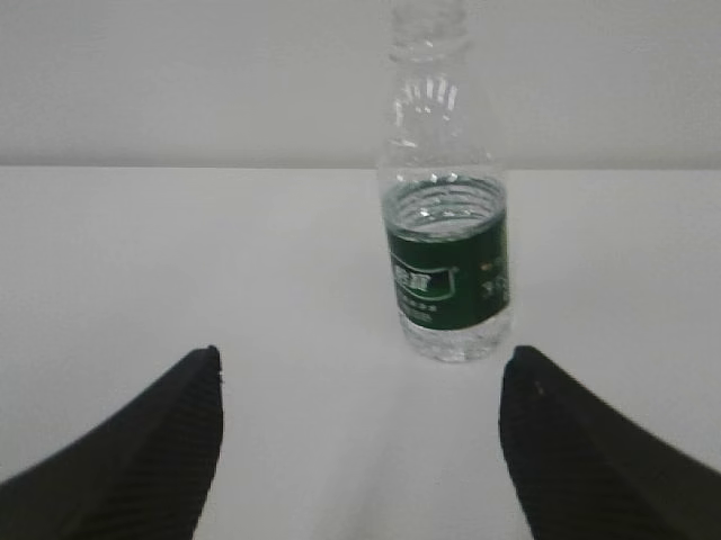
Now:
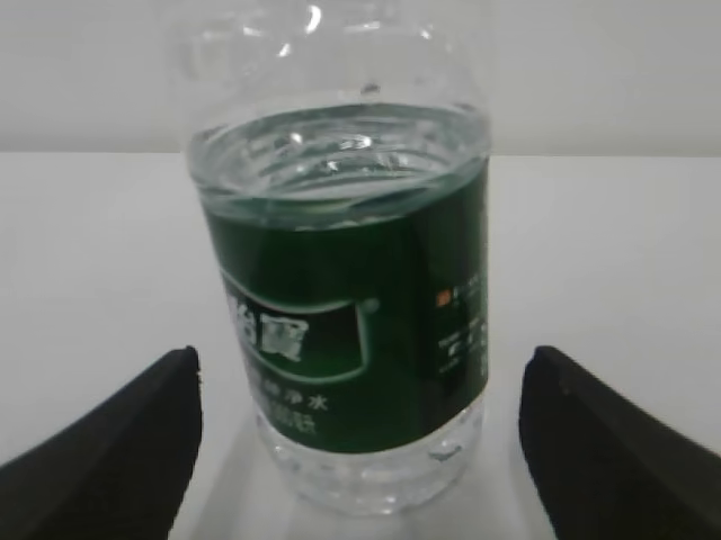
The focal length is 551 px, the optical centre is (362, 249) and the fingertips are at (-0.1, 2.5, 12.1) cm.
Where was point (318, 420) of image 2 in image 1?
[432, 316]
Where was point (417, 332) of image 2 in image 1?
[473, 280]
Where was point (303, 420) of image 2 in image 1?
[425, 316]
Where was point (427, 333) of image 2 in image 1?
[477, 281]
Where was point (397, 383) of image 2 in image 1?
[465, 300]
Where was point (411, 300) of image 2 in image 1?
[471, 268]
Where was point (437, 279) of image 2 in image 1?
[481, 259]
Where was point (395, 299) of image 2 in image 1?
[464, 267]
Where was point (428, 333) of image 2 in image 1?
[478, 281]
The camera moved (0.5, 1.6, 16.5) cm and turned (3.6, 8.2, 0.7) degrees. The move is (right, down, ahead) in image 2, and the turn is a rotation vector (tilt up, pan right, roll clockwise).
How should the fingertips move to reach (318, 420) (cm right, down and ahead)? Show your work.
Same point in image 1: (432, 316)
Lens distortion: small
Corrected for the turn = (432, 316) rotated by (-3.6, -8.2, -0.7) degrees = (354, 350)
Parallax in y = 350 - 420 = -70 px
Pixels from centre = 350 - 249 = 101 px
Depth = (focal length · move down - pixels from centre · move ahead) / parallax = (551 · 1.6 - 101 · 16.5) / (-70) = (881.6 - 1666.5) / (-70) = -784.9 / (-70) = 11.2 cm
Right of the camera = (x - centre x) · depth / focal length = (318 - 362) · 11.2 / 551 = -0.9 cm
Down from the camera = (y - centre y) · depth / focal length = (420 - 249) · 11.2 / 551 = 3.5 cm
Offset = (right, down, depth) - fingertips = (-0.9, 3.5, 11.2) - (-0.1, 2.5, 12.1) = (-0.8, 1.0, -0.9) cm
Between the fingers? yes
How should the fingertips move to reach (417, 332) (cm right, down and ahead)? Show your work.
Same point in image 1: (473, 280)
Lens distortion: small
Corrected for the turn = (473, 280) rotated by (-3.6, -8.2, -0.7) degrees = (394, 313)
Parallax in x = 394 - 417 = -23 px
Pixels from centre = 394 - 362 = 32 px
Depth = (focal length · move right - pixels from centre · move ahead) / parallax = (551 · 0.5 - 32 · 16.5) / (-23) = (275.5 - 528) / (-23) = -252.5 / (-23) = 11.0 cm
Right of the camera = (x - centre x) · depth / focal length = (417 - 362) · 11.0 / 551 = 1.1 cm
Down from the camera = (y - centre y) · depth / focal length = (332 - 249) · 11.0 / 551 = 1.7 cm
Offset = (right, down, depth) - fingertips = (1.1, 1.7, 11.0) - (-0.1, 2.5, 12.1) = (1.2, -0.8, -1.1) cm
Between the fingers? maybe
